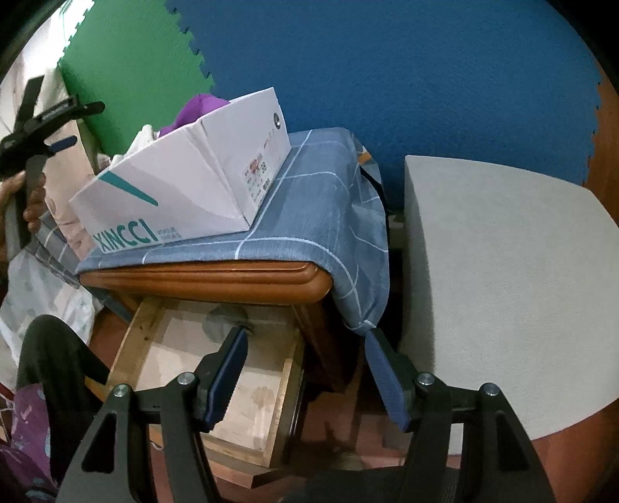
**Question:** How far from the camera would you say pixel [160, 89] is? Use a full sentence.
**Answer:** Pixel [160, 89] is at a depth of 42.4 cm.

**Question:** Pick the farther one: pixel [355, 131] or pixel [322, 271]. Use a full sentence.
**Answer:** In this photo, of pixel [355, 131] and pixel [322, 271], the more distant one is pixel [355, 131].

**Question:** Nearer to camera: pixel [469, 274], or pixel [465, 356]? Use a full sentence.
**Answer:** Of the two, pixel [469, 274] and pixel [465, 356], the one nearest the camera is pixel [465, 356].

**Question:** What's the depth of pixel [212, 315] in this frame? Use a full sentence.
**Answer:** In this image, the depth of pixel [212, 315] is roughly 44.3 cm.

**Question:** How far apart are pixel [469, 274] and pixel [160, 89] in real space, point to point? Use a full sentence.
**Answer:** distance from pixel [469, 274] to pixel [160, 89] is roughly 77.4 cm

